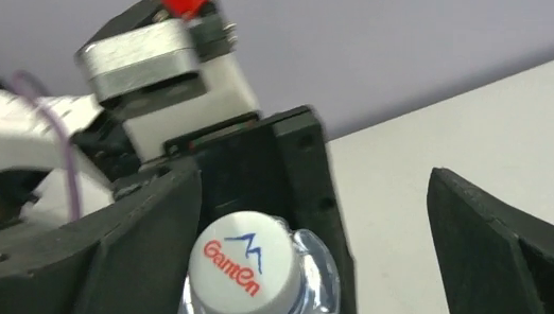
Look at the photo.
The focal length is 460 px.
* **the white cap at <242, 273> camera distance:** 13.4 centimetres
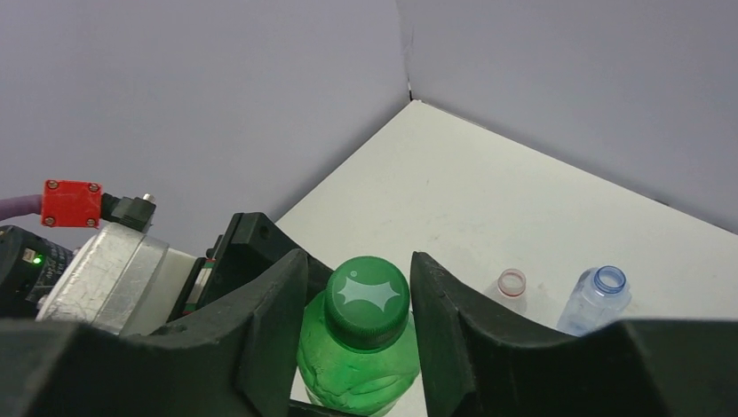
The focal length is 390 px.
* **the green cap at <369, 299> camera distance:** 13.6 centimetres
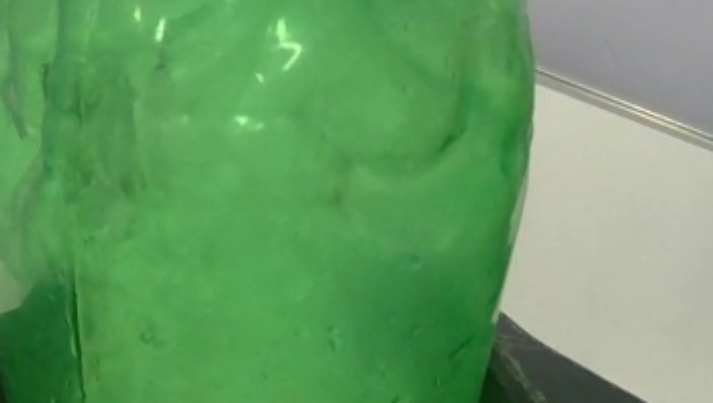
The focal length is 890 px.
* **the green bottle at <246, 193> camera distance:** 7.3 centimetres
